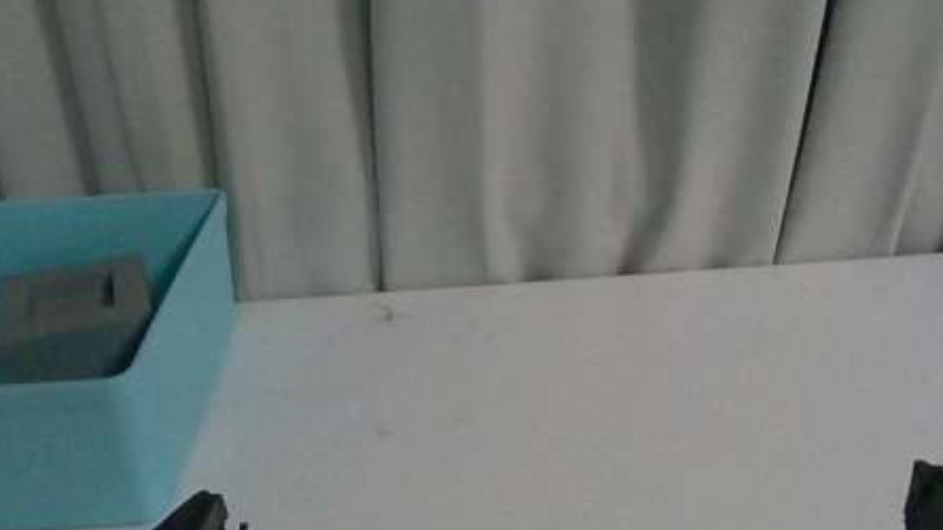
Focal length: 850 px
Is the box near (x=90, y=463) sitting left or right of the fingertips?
left
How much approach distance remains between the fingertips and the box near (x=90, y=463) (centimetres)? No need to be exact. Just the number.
25
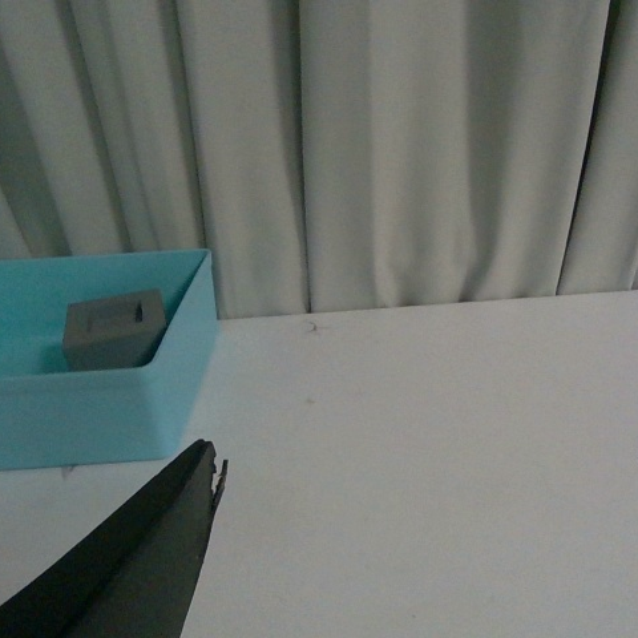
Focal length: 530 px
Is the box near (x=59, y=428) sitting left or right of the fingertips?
left
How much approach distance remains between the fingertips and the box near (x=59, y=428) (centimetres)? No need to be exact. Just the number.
25
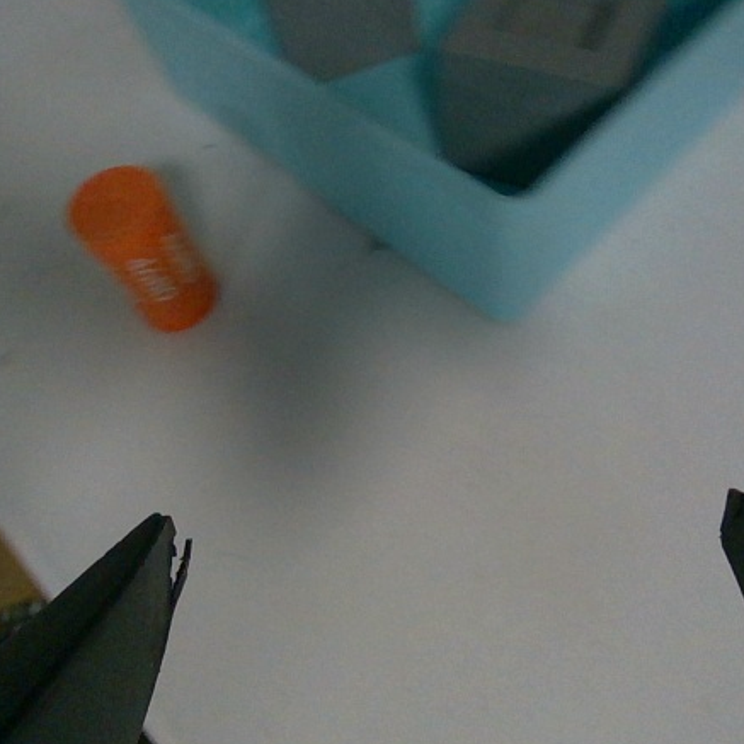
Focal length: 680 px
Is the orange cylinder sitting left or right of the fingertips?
left
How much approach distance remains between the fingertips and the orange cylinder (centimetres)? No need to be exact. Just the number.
22
